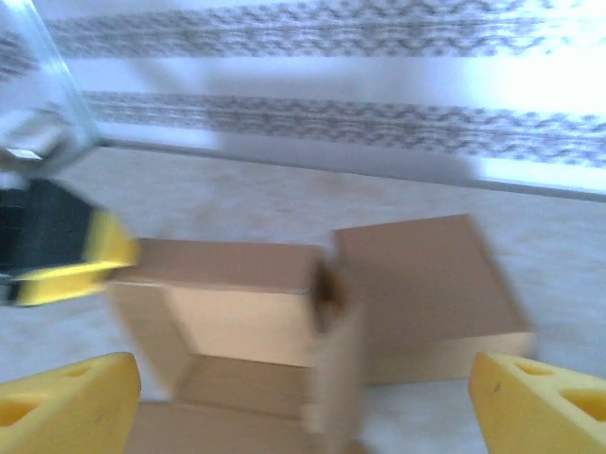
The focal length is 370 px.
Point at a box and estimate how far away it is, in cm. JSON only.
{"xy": [440, 302], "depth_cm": 33.0}
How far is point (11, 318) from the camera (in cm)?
45.6
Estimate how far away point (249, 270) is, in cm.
25.2
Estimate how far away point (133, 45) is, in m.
0.645
